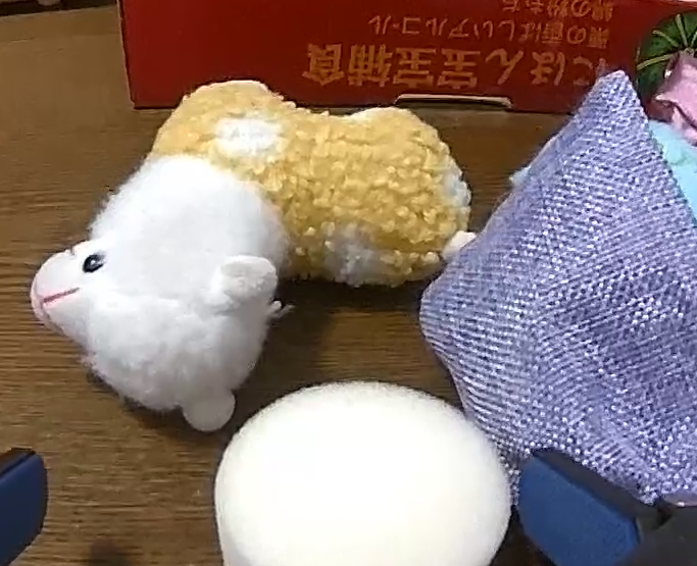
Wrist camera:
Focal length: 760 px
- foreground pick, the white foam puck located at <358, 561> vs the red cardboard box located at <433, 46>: the white foam puck
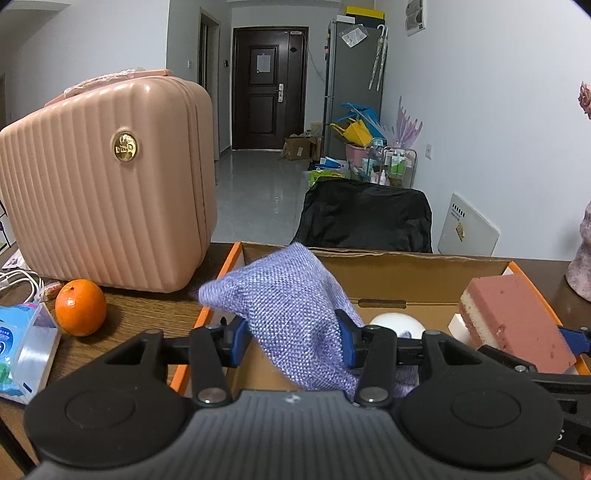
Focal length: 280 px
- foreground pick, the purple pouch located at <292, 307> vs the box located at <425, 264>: the purple pouch
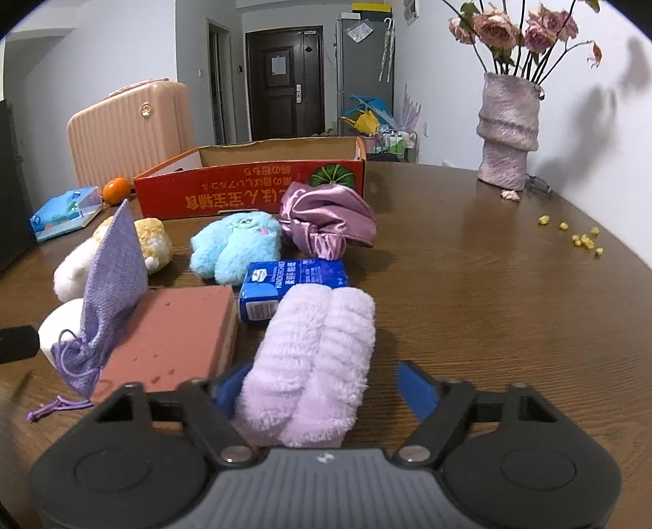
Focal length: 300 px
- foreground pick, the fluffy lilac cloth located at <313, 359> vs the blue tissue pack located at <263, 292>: the fluffy lilac cloth
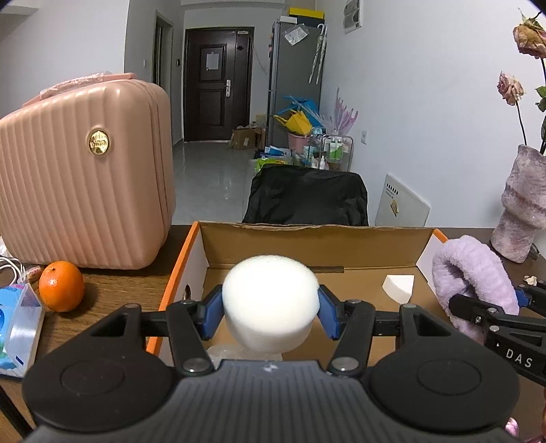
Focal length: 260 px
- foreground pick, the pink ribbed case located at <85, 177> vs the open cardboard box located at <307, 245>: the pink ribbed case
